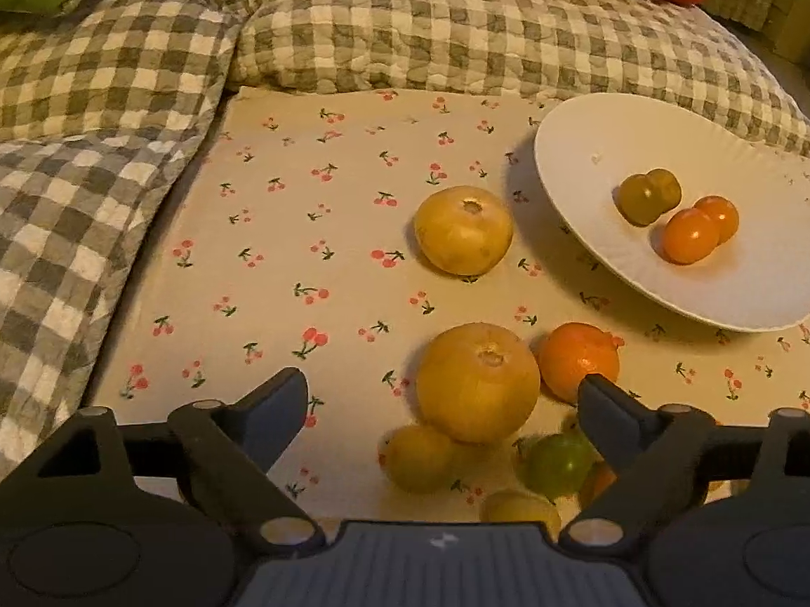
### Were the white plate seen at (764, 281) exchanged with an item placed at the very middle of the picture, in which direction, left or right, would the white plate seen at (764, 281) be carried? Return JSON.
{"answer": "left"}

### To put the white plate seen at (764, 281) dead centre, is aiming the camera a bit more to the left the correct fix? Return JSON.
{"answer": "no"}

